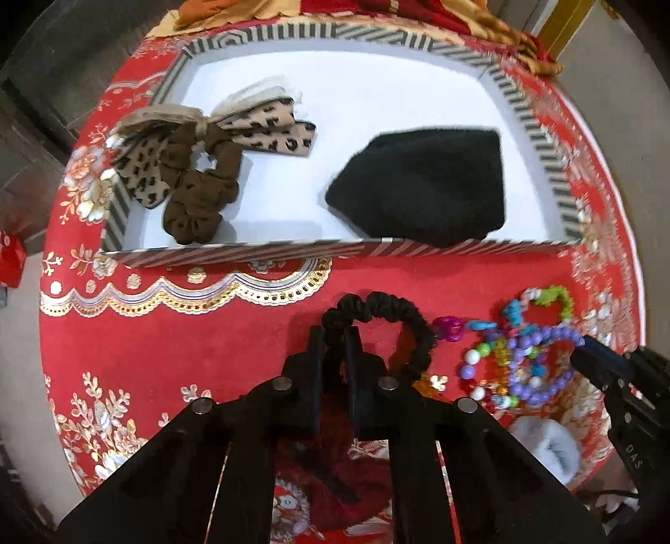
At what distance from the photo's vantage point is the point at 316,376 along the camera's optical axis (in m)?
0.086

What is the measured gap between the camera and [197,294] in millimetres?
139

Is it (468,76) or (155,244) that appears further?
(468,76)

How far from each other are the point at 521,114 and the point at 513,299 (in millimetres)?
188

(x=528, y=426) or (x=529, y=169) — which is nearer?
(x=528, y=426)

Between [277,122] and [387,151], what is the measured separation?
7.6 cm

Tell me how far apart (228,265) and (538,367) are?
22.8 centimetres

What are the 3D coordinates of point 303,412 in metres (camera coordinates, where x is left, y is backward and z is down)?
(0.008, -0.070, 0.042)

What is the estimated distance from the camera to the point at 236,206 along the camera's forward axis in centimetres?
14.9

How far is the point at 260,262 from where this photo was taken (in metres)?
0.145

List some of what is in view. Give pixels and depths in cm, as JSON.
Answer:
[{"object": "black scrunchie", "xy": [401, 309], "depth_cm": 13.4}, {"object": "leopard bow", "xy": [268, 125], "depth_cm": 13.9}, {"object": "brown scrunchie", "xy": [196, 209], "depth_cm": 12.5}, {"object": "black cloth", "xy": [418, 188], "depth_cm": 10.3}, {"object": "striped tray", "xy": [251, 250], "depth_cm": 11.7}]

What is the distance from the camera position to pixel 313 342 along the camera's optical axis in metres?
0.107

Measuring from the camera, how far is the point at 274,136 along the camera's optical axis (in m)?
0.149

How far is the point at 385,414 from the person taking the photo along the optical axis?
0.226 feet

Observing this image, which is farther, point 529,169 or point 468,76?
point 468,76

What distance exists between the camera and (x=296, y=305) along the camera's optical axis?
14.2cm

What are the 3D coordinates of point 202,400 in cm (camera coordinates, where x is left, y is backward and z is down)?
(4.1, -6.8, 4.1)

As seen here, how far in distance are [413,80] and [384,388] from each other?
0.849 feet
